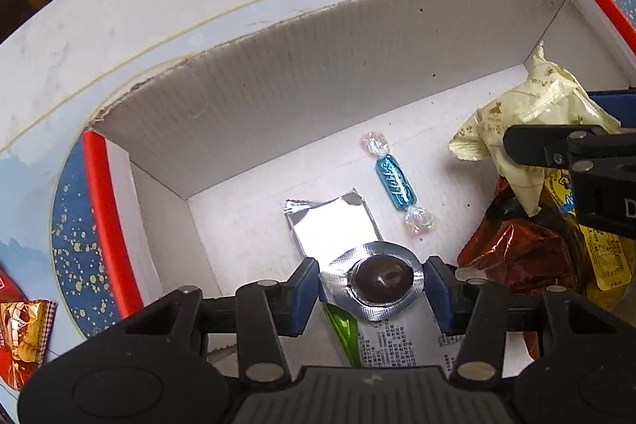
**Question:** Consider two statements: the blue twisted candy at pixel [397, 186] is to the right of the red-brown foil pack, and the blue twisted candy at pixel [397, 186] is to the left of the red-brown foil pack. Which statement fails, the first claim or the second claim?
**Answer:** The first claim

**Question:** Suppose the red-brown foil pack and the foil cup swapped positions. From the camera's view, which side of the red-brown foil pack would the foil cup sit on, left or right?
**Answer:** Right

